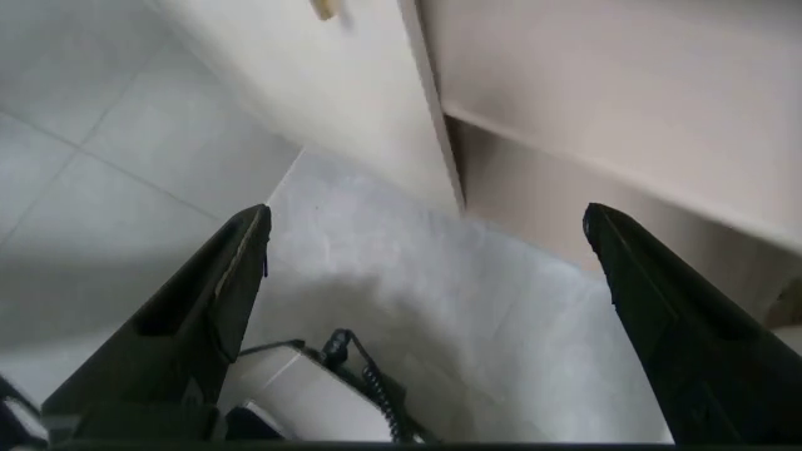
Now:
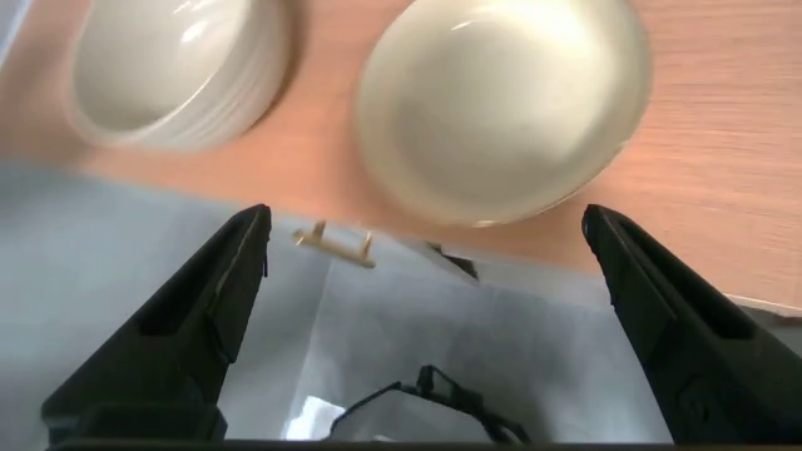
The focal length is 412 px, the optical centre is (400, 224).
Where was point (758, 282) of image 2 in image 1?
out of view
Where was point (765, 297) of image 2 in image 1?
out of view
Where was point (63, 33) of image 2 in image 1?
out of view
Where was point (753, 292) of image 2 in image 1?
out of view
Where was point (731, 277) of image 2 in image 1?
out of view
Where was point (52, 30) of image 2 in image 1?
out of view
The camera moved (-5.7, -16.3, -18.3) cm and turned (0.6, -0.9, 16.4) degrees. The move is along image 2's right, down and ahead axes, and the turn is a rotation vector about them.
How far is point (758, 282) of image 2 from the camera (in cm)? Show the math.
Same point in image 1: out of view, so can't triangulate
Depth by eye ≈ 18.2 cm
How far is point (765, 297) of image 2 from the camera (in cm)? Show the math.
Same point in image 1: out of view, so can't triangulate
Depth by eye ≈ 18.0 cm
